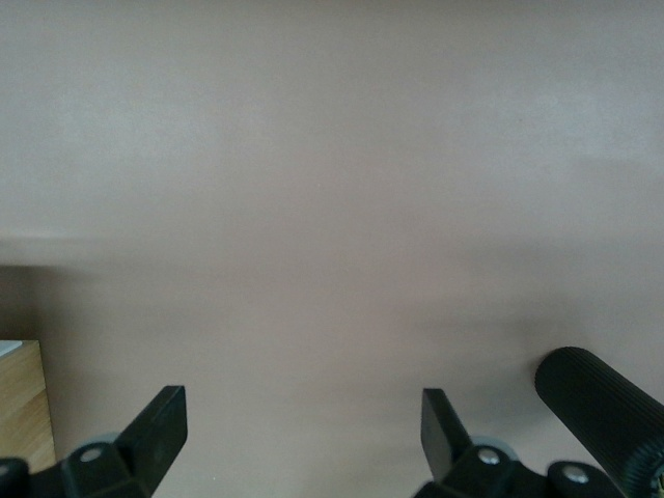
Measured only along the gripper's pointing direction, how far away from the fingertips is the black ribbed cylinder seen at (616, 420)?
24.4 cm.

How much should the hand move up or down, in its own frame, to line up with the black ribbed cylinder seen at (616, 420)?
15.2 cm down.

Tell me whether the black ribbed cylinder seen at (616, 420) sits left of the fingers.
No.

